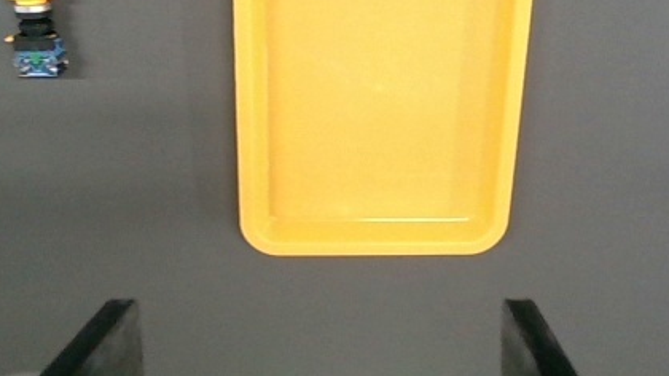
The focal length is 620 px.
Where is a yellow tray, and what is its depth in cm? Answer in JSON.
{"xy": [383, 18], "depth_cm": 57.6}
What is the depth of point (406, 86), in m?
0.597
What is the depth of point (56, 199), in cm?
61.5
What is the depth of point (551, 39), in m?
0.592
